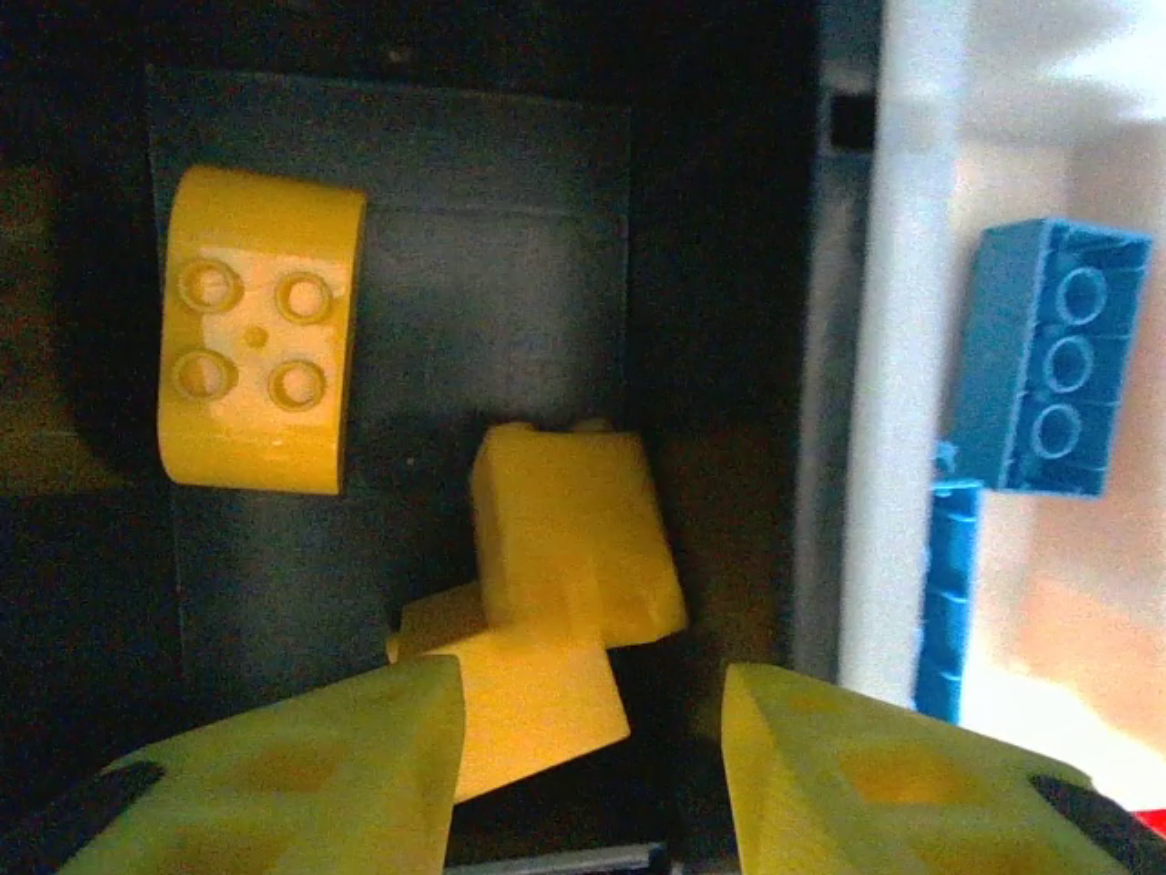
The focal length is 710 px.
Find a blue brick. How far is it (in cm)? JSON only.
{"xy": [1057, 356], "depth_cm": 16.9}
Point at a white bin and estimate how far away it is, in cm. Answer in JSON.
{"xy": [902, 365], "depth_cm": 9.4}
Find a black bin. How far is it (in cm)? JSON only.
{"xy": [456, 237], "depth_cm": 15.1}
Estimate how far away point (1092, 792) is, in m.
0.060
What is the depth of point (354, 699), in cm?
7.7
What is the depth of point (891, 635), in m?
0.099
